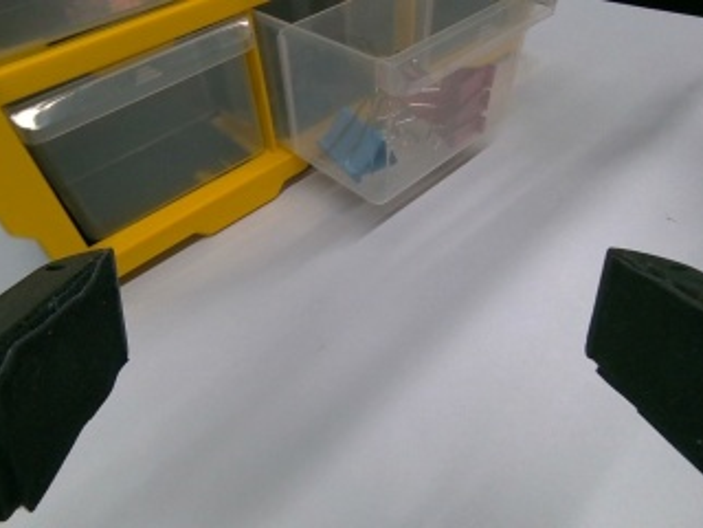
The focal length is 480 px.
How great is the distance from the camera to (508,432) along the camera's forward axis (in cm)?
19.2

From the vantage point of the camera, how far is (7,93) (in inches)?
6.86

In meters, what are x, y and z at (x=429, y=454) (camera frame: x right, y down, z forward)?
(0.030, 0.074, 0.187)

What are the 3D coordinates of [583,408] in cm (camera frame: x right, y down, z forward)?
(9.4, 5.8, 19.8)

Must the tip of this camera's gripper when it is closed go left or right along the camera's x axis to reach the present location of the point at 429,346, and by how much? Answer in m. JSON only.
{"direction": "right", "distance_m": 0.032}

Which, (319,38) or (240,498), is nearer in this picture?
(240,498)

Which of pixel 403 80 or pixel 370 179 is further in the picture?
pixel 370 179

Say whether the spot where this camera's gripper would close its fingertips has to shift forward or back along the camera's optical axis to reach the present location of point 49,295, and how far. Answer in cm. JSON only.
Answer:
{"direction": "back", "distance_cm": 4.1}

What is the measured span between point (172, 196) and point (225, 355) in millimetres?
97

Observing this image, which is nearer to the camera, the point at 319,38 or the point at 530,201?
the point at 319,38

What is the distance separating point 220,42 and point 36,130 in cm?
9.2

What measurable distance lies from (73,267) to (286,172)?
22.0cm

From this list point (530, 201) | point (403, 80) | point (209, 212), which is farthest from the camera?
point (530, 201)

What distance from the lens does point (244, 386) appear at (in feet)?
0.69

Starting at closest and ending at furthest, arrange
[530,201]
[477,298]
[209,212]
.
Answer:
[477,298] → [209,212] → [530,201]

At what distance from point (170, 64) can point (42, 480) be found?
193mm

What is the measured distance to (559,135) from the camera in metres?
0.33

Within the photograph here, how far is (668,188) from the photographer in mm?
289

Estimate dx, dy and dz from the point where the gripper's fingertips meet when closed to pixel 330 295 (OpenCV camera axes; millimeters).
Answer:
(-14, 14, 131)

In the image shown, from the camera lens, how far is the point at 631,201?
283 millimetres

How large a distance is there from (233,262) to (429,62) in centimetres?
14.2

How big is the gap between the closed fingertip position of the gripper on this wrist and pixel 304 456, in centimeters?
10.8

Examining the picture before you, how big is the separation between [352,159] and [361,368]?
0.10m

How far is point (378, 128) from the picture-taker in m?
0.22

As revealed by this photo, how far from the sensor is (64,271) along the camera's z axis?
3.10 inches

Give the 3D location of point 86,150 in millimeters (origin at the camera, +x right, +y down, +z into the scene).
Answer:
(-122, -52, 212)

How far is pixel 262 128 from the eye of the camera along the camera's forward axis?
11.02 inches
